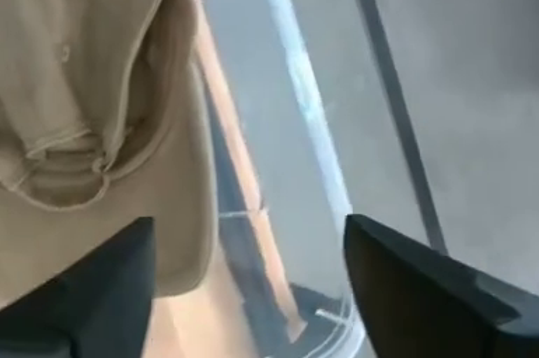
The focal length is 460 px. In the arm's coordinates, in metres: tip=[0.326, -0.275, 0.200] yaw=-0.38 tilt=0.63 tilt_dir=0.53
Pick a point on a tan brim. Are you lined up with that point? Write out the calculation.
Tan brim: pixel (14, 242)
Going straight down, the gripper lands at: (104, 227)
Error right in the image ≈ -0.054 m
Error up in the image ≈ -0.008 m
Image right, in the arm's axes = (cos(yaw), sin(yaw)) = (cos(-0.38), sin(-0.38)) = (0.929, -0.371)
Image up, in the arm's axes = (-sin(yaw), cos(yaw)) = (0.371, 0.929)
Move = error right · image right + error up · image up = -0.054 · (0.929, -0.371) + (-0.008) · (0.371, 0.929) = (-0.053, 0.013) m
Goal = tip + move = (0.326, -0.275) + (-0.053, 0.013) = (0.273, -0.262) m
Distance to move = √((-0.053)² + 0.013²) = 0.055 m
Lined up (within 0.02 m)? 0.055 ≥ 0.02, so no
